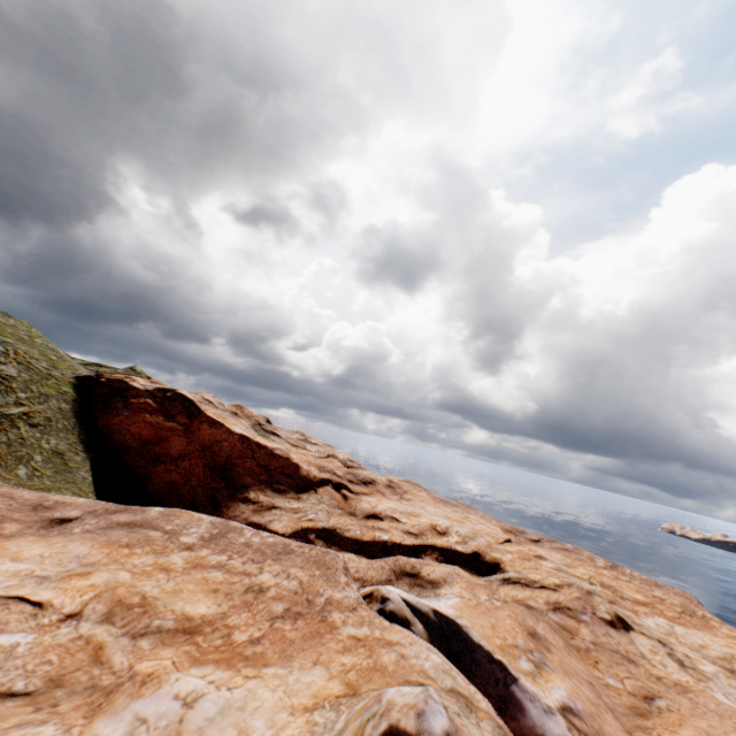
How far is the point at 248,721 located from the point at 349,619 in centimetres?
572

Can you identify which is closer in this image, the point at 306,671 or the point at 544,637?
the point at 306,671

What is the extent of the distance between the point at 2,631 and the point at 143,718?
5.86 meters

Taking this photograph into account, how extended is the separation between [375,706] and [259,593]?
7728 millimetres

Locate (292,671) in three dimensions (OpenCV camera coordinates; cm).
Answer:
(-256, 1028, 1248)

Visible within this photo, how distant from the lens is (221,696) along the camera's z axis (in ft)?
35.9

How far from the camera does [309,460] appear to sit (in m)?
42.2

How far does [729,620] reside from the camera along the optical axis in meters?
59.2

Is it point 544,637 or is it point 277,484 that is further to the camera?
point 277,484

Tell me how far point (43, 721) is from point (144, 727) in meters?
2.39

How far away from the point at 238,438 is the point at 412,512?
1956cm

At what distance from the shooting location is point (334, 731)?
996 cm

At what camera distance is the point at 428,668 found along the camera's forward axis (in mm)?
13445

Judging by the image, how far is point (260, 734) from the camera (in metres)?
9.84

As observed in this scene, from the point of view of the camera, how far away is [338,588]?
17016 mm

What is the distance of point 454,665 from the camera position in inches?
620

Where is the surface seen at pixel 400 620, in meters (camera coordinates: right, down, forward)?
(1.41, 10.86, 15.84)

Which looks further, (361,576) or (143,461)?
(143,461)

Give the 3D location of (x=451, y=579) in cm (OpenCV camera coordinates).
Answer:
(471, 1193, 2080)

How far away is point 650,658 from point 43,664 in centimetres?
3089

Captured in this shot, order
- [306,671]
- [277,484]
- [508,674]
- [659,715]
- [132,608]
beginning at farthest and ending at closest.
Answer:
[277,484]
[659,715]
[508,674]
[132,608]
[306,671]

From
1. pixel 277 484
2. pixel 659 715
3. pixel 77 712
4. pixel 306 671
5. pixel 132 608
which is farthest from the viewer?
pixel 277 484

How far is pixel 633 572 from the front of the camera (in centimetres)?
4575
